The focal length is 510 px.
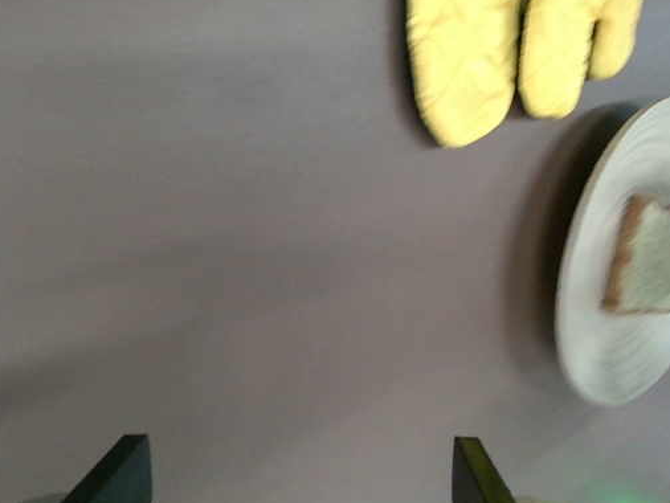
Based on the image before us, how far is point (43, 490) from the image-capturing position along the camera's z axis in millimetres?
251

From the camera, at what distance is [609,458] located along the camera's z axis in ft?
2.094

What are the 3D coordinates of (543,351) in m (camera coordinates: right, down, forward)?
(0.203, 0.098, 0.496)

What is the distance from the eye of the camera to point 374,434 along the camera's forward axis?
382mm

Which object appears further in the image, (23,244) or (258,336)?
(258,336)

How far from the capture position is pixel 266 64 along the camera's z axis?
0.278 metres

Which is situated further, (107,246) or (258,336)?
(258,336)

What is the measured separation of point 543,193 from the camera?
443 mm

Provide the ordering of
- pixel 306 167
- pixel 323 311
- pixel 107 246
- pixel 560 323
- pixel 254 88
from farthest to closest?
1. pixel 560 323
2. pixel 323 311
3. pixel 306 167
4. pixel 254 88
5. pixel 107 246

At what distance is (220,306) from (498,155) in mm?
245

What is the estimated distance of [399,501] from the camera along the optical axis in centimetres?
41.4

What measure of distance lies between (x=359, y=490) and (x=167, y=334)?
0.208 m

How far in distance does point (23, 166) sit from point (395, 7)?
0.226 meters

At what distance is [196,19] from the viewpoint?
0.253 metres

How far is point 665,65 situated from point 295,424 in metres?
0.503

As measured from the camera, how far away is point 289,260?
1.015ft

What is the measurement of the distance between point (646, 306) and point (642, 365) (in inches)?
3.41

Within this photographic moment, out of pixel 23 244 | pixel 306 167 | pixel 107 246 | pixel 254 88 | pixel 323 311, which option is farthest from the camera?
pixel 323 311

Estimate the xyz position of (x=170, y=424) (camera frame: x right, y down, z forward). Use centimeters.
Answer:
(-9.3, 9.8, 28.4)

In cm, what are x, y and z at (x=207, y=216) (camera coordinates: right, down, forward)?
(-6.8, -1.9, 27.5)

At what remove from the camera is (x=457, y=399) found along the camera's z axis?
0.431 meters

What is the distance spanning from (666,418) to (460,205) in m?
0.583

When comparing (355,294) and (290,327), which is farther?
(355,294)
